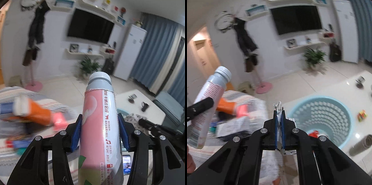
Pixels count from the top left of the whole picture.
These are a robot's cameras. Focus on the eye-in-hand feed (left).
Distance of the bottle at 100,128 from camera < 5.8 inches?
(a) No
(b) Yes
b

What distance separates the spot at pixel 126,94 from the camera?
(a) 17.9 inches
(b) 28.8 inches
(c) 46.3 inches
c

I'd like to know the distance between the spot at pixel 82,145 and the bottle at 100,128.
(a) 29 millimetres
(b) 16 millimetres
a

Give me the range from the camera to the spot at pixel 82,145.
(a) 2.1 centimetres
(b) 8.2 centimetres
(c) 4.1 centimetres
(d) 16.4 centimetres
b

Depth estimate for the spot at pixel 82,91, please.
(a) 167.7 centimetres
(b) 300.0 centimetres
a

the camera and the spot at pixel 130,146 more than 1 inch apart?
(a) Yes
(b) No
a

